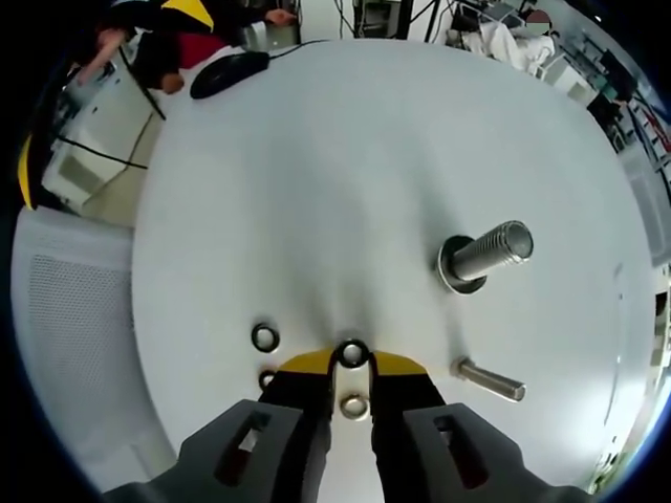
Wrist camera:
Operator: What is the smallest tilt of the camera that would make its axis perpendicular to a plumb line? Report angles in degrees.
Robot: 75
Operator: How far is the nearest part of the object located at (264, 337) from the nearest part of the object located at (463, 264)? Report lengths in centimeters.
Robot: 10
